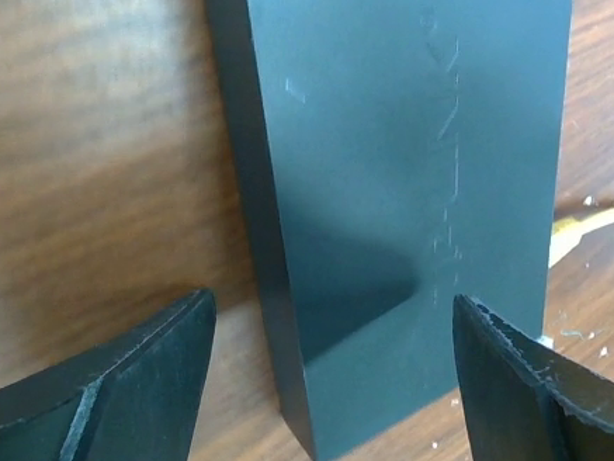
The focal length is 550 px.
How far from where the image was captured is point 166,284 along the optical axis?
148 mm

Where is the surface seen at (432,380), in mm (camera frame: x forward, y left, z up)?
(176, -41, -49)

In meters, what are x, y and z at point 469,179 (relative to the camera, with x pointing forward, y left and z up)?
(0.151, -0.046, 0.015)

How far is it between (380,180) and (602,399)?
0.075 meters

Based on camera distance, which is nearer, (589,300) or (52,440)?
(52,440)

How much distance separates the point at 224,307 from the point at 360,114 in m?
0.069

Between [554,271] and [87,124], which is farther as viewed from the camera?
[554,271]

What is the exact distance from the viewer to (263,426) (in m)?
0.185

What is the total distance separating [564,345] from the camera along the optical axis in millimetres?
267

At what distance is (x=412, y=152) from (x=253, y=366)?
0.083 m

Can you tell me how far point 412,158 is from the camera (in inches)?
5.47

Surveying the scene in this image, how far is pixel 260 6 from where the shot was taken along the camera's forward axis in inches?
4.18

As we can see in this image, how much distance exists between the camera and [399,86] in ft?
0.424

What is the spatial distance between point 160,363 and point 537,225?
124mm

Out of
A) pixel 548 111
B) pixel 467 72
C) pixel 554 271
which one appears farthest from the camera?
pixel 554 271

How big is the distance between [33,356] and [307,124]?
0.087 metres

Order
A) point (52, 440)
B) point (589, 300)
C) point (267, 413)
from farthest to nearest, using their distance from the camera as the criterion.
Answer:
point (589, 300) → point (267, 413) → point (52, 440)

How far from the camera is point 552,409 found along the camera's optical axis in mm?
73

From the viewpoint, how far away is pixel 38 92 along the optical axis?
118mm

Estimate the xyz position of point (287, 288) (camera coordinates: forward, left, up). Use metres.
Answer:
(0.137, 0.005, -0.014)

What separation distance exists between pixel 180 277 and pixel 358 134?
61 mm

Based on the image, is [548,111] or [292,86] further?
[548,111]

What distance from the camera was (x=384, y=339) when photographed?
0.518ft
